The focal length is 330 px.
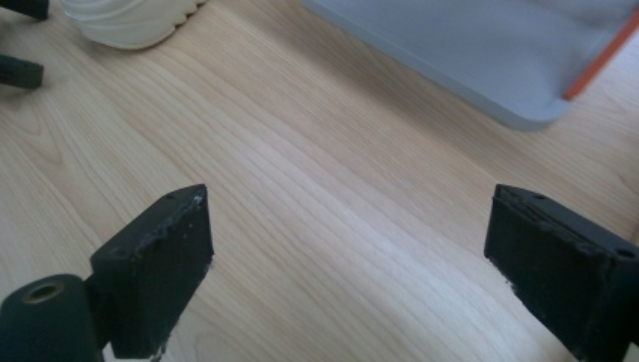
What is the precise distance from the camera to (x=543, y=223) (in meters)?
0.074

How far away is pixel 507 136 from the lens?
217mm

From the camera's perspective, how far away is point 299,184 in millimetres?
215

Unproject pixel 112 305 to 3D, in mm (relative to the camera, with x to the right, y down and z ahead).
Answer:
(-40, 24, 62)

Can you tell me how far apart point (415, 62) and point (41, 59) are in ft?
1.079

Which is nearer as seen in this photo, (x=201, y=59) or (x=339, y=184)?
(x=339, y=184)

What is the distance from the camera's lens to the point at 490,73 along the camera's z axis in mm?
231

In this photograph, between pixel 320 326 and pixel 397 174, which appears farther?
pixel 397 174

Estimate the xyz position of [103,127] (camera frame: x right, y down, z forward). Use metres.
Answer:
(-0.168, -0.041, 0.253)

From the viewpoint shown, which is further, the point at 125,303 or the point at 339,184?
the point at 339,184

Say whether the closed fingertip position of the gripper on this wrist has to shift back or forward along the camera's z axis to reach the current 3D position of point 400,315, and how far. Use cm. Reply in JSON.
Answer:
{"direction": "forward", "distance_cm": 6.3}

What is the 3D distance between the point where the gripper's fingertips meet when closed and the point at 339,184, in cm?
10.0

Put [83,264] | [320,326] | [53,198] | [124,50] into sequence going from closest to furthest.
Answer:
[320,326] → [83,264] → [53,198] → [124,50]

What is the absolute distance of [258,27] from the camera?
287 millimetres

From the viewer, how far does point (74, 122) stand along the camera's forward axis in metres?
0.258

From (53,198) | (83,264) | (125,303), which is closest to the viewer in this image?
(125,303)

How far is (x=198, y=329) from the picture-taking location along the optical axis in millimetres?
181

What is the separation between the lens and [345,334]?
0.569ft

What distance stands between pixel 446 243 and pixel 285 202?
0.100 metres

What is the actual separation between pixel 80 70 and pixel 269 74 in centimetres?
17.1

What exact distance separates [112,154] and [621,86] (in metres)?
0.366

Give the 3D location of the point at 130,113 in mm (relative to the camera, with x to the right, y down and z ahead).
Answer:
(-149, -53, 257)

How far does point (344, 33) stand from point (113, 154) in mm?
204

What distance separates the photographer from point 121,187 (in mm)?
227

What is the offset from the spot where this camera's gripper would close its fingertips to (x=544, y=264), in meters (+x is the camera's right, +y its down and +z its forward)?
(0.043, 0.013, -0.038)

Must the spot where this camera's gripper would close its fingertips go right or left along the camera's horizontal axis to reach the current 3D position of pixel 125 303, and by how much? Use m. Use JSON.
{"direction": "left", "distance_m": 0.046}

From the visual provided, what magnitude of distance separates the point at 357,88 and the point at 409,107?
41 mm
